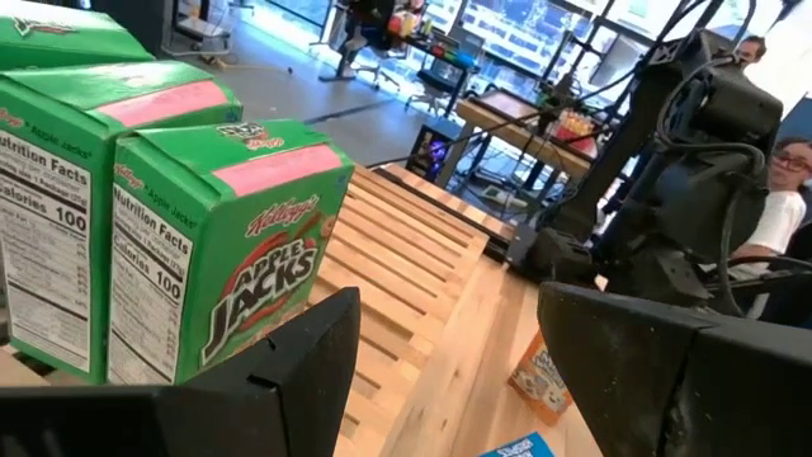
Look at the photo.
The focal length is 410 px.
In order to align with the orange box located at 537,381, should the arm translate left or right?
Right.

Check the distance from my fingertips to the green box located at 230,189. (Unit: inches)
Approximately 2.7 in.

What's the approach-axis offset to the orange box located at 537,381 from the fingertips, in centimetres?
Approximately 30.8 cm.

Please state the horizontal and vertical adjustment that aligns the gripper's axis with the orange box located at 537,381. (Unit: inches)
Right by 5.6 in, down by 11.2 in.

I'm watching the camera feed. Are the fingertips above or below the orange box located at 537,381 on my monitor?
Above.

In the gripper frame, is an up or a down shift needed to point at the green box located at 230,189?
Up.

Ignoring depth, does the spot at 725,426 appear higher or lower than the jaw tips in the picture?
Lower.

